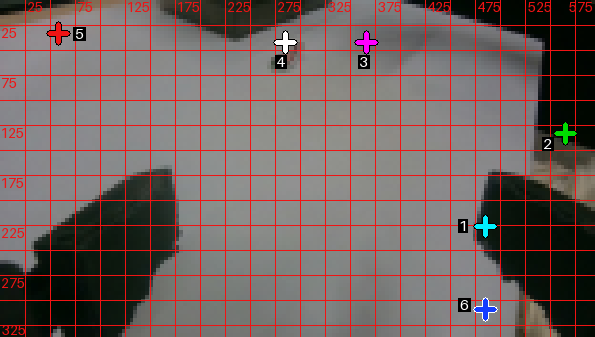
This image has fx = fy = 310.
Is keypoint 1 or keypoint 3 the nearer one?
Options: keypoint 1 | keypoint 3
keypoint 1
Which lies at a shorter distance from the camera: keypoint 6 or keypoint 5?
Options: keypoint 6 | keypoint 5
keypoint 6
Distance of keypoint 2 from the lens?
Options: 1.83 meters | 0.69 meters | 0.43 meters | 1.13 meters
1.13 meters
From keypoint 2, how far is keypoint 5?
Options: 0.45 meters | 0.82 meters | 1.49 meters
1.49 meters
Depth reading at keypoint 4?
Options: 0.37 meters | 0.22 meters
0.37 meters
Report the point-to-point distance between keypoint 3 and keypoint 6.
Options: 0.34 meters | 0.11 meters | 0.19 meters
0.34 meters
